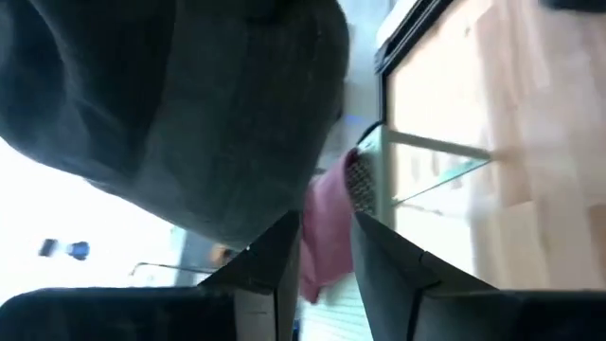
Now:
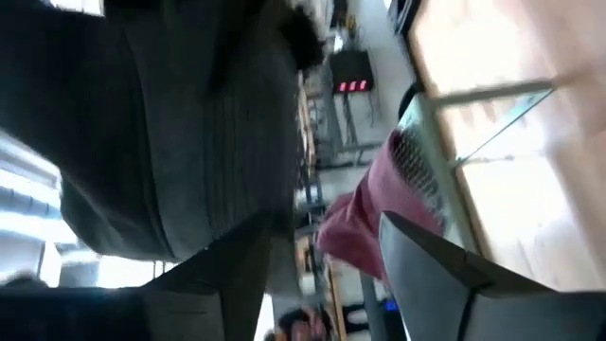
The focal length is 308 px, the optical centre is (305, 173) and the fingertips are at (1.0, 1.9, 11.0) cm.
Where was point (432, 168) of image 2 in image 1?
[376, 197]
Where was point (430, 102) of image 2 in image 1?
[389, 134]
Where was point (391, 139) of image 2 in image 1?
[348, 155]
